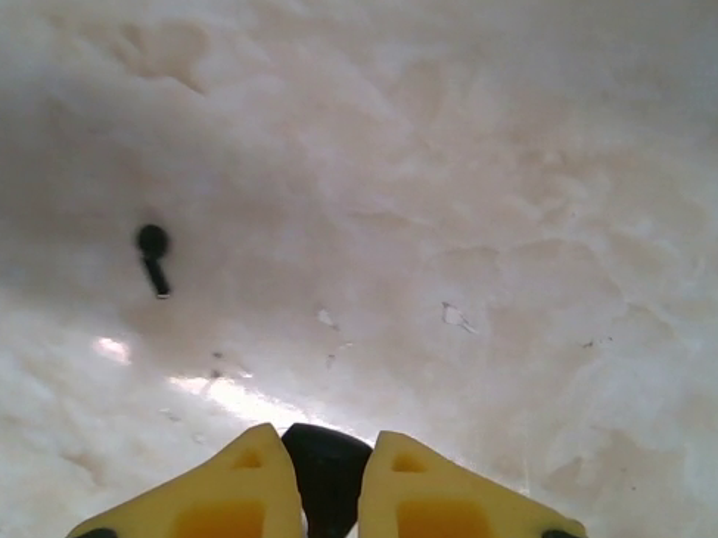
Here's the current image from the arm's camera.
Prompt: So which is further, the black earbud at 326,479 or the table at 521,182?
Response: the table

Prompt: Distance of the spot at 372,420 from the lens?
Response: 0.24 m

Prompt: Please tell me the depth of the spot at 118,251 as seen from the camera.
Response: 0.25 m

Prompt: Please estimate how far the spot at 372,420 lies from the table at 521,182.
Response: 0.11 m

